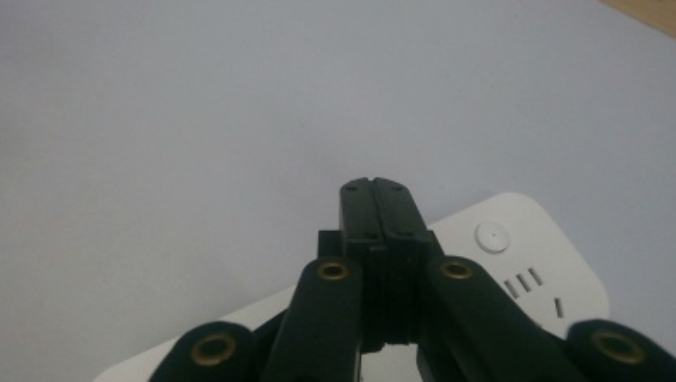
Estimate how far from the lens the surface at (150, 28) is.
26.0 cm
distance camera the surface at (272, 227)
19.4 cm
What's the z-distance of the surface at (67, 224) from the camera?
18.7 cm
Which is nearer to the camera, would you say: the surface at (651, 7) or the surface at (241, 129)?
The surface at (241, 129)
From where this photo was taken, how far away is the surface at (109, 202)?
19.5 cm
From where this photo was taken, how far away is the surface at (155, 186)?
20.1 cm
